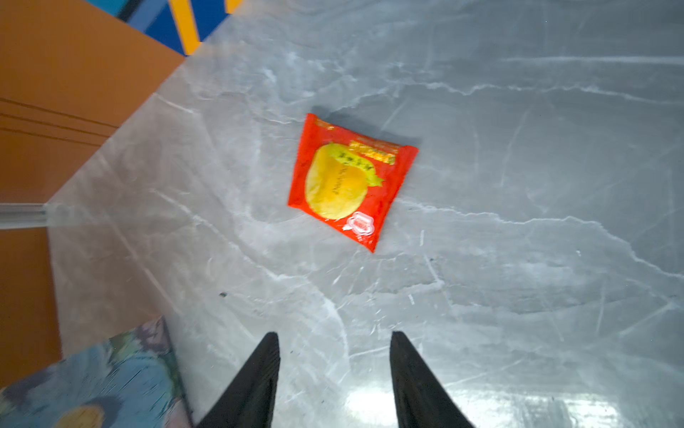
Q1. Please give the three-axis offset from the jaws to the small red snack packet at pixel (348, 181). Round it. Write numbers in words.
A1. right: zero inches, up: one inch, forward: five inches

